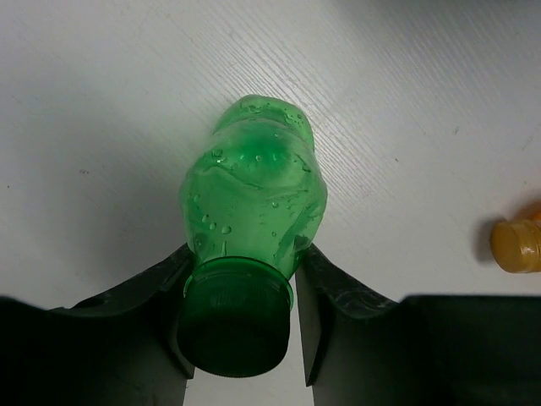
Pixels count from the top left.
The distance from the camera to the green bottle @ 254,194 is 4.4 in.
Going straight from pixel 356,200 to pixel 121,27 covers 7.6 in.
The depth at pixel 444,38 is 9.2 in.
From the lens, pixel 156,207 is about 8.9 in away.
Pixel 195,86 is at a depth of 8.4 in.
